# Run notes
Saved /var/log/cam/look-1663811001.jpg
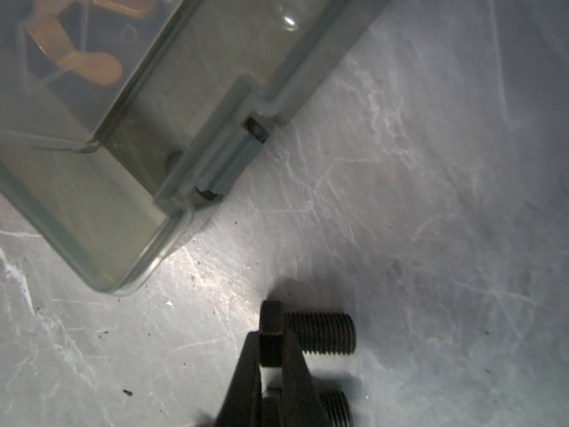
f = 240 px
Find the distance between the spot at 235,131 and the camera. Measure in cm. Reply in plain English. Looks like 6.1 cm.
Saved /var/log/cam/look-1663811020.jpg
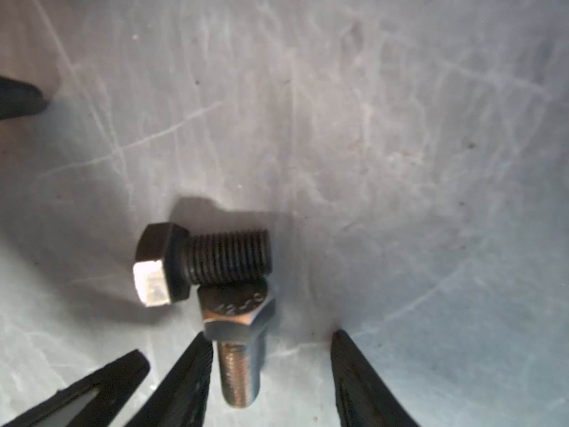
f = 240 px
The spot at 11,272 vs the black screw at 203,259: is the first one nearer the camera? No
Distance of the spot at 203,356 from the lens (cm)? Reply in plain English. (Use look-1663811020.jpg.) That's 8.4 cm.
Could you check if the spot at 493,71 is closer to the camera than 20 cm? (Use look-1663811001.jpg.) Yes
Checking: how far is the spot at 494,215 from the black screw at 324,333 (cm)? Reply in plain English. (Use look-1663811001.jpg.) About 8.4 cm apart.
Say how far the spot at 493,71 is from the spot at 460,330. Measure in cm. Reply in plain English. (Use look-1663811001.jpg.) Close to 10.1 cm.
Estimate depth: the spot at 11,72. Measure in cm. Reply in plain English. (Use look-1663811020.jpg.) I'd estimate 7.6 cm.
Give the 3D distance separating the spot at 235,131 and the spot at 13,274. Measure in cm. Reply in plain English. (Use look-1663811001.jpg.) Somewhere around 16.8 cm.
